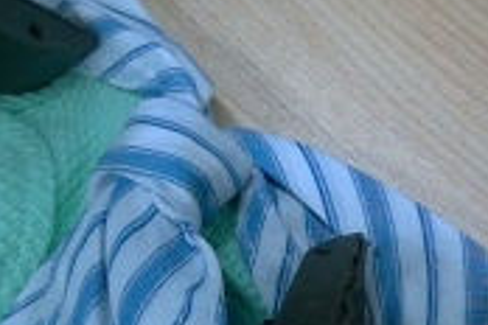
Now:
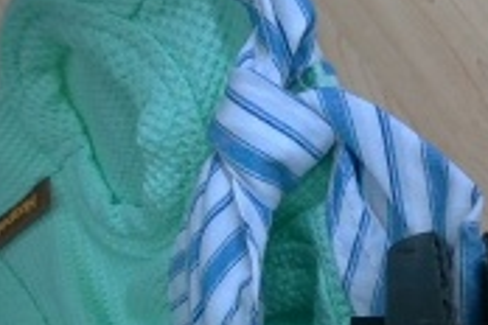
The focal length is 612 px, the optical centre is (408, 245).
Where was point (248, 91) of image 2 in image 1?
moved
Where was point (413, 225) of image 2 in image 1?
moved
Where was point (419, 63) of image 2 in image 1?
out of view
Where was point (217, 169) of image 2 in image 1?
moved
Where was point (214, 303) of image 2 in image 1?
moved
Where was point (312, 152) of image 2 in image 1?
moved
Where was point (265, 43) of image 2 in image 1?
moved
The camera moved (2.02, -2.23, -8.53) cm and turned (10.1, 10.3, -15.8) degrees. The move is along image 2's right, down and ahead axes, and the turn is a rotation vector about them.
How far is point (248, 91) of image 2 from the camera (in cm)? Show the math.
In image 1: it moved, so can't triangulate
Estimated depth ≈ 9.1 cm
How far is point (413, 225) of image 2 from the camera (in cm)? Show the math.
In image 1: it moved, so can't triangulate
Estimated depth ≈ 9.1 cm
